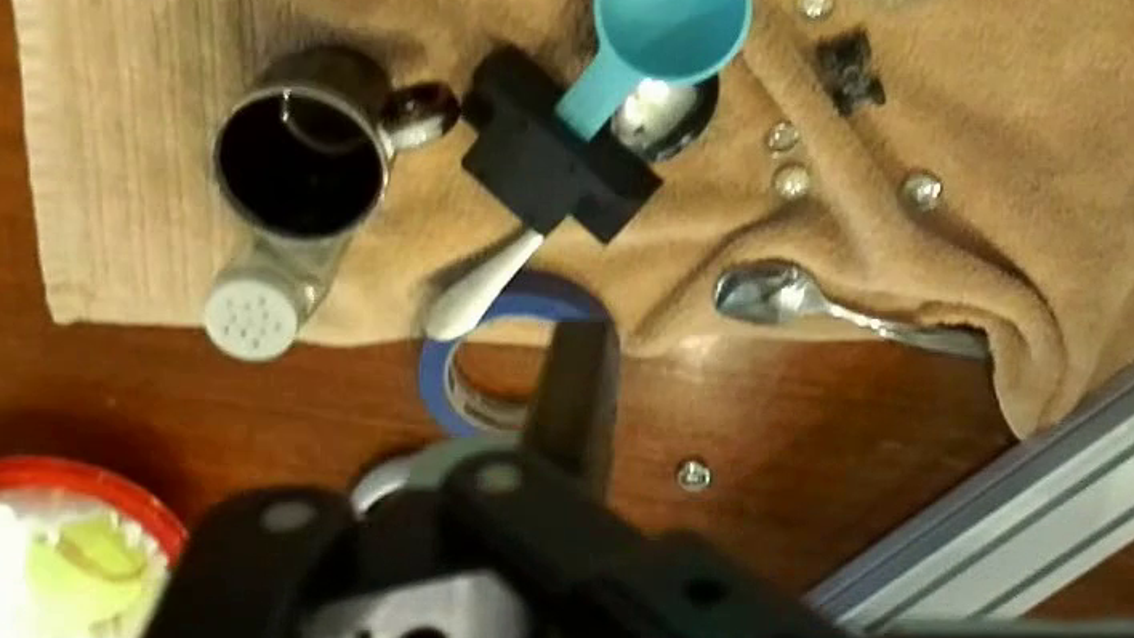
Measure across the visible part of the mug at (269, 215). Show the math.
Real size ≈ 13.1 cm
Endpoints: (203, 306), (378, 67)
Size in pixels = √((378 - 203)² + (306 - 67)²) = 296 px
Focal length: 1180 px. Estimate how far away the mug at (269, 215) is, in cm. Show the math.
Distance = focal length × real size / size in pixels = 1180 × 13.1 / 296 = 52.2 cm
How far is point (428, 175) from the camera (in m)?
0.59
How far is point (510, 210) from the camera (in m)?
0.55
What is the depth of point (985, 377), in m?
0.69
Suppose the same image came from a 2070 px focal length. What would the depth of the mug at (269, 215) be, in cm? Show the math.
Distance = focal length × real size / size in pixels = 2070 × 13.1 / 296 = 91.6 cm
